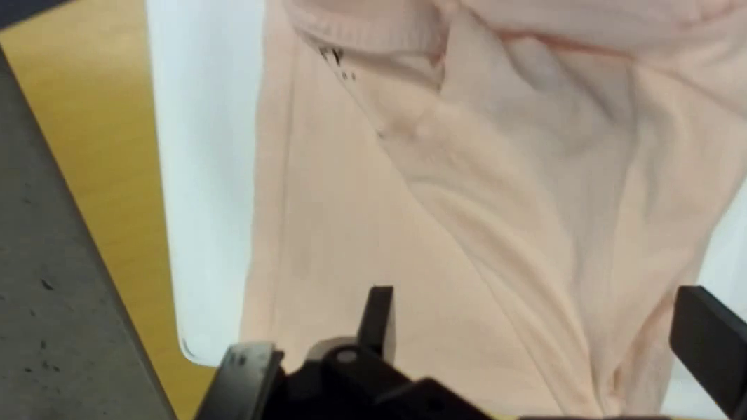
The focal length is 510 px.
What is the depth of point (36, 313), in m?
0.413
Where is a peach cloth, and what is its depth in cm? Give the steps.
Location: (510, 144)
Opposite edges: (255, 177), (722, 213)
Size in pixels = √((722 − 255)² + (213 − 177)²) = 468 px
Real size ≈ 25.1 cm
Depth = focal length × real size ÷ size in pixels = 510 × 25.1 ÷ 468 = 27.4 cm
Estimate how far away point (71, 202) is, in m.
0.472
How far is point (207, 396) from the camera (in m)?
0.100
